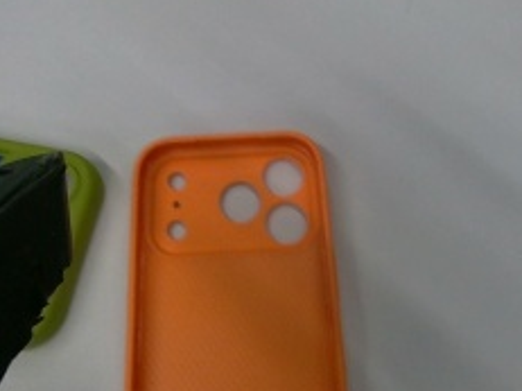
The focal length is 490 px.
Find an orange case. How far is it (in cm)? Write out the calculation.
Location: (233, 340)
Edges: (132, 267), (333, 267)
Apparent size = 333 − 132 = 201 px
Actual size ≈ 7.6 cm
Depth = focal length × actual size ÷ apparent size = 490 × 7.6 ÷ 201 = 18.5 cm
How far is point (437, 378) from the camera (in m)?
0.171
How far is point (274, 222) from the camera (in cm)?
19.5
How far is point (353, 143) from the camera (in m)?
0.207
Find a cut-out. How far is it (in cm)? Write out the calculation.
Location: (288, 224)
Edges: (273, 210), (302, 238)
Apparent size = √((302 − 273)² + (238 − 210)²) = 40 px
Actual size ≈ 1.6 cm
Depth = focal length × actual size ÷ apparent size = 490 × 1.6 ÷ 40 = 19.6 cm
